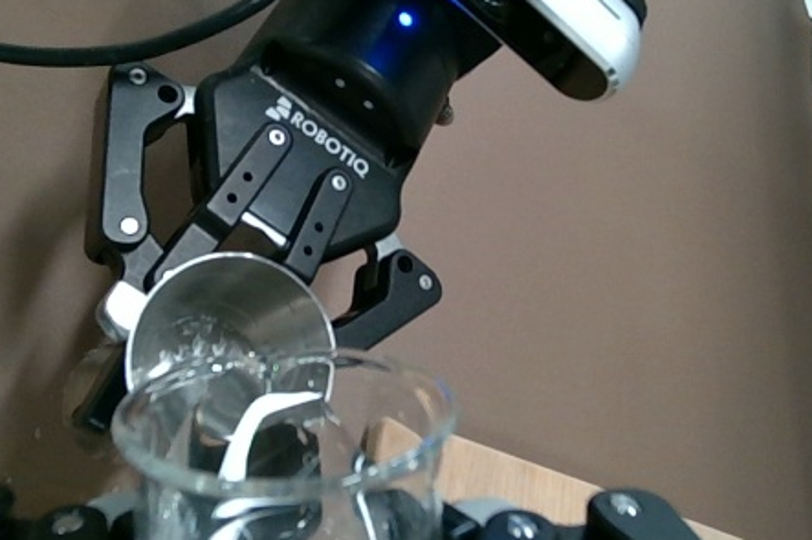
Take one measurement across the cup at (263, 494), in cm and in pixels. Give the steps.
True size ≈ 4.5 cm
Opposite edges: (140, 494), (437, 494)
Size in the image = 437 - 140 = 297 px
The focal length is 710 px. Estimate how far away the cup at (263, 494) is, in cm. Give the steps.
Depth = focal length * true size / size in the image = 710 * 4.5 / 297 = 10.8 cm
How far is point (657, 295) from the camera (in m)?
0.422
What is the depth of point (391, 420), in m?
0.136
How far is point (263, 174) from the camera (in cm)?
20.5
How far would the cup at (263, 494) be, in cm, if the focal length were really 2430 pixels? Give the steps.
Depth = focal length * true size / size in the image = 2430 * 4.5 / 297 = 36.8 cm
